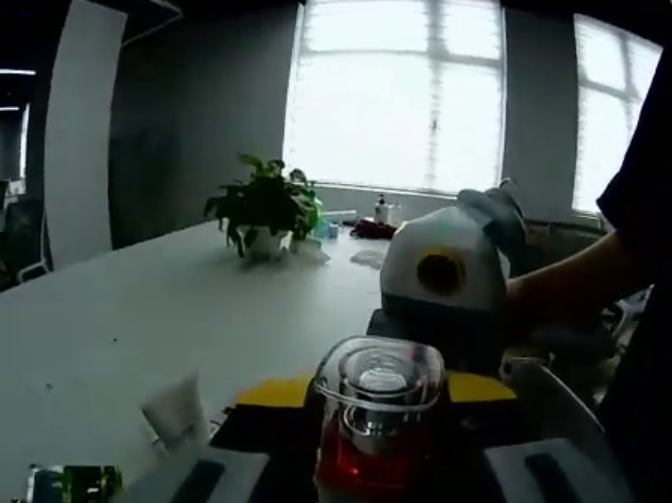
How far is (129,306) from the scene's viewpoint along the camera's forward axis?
66.9cm

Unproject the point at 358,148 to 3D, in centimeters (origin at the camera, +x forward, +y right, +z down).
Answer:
(242.8, 17.3, -81.7)

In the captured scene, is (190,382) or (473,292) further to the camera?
(190,382)

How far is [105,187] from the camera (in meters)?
2.384

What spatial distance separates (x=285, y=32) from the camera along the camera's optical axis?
7.466ft

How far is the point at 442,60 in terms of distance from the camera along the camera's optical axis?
2030 mm

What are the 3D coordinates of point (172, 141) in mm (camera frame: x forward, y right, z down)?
(2836, -1725, -1104)

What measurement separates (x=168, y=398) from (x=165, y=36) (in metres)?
3.964

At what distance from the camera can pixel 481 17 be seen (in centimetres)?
181.2

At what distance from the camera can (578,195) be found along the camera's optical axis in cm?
193.8

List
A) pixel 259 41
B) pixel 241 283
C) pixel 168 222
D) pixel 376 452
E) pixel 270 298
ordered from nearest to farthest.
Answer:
pixel 376 452
pixel 270 298
pixel 241 283
pixel 259 41
pixel 168 222

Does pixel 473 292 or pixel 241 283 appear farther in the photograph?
pixel 241 283

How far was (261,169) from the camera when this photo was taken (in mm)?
1095

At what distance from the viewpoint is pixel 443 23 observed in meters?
1.924

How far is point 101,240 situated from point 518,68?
12.877 ft

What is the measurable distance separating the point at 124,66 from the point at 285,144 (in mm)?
2759

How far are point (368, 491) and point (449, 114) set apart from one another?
2490 mm

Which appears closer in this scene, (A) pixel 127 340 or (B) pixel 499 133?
(A) pixel 127 340

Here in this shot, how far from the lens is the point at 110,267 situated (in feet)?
2.897

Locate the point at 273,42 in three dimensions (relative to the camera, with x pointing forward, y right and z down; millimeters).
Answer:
(2329, -602, -1835)

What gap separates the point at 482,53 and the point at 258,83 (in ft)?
6.310

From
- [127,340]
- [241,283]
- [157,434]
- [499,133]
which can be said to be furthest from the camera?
[499,133]

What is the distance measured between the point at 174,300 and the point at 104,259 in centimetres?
49.7
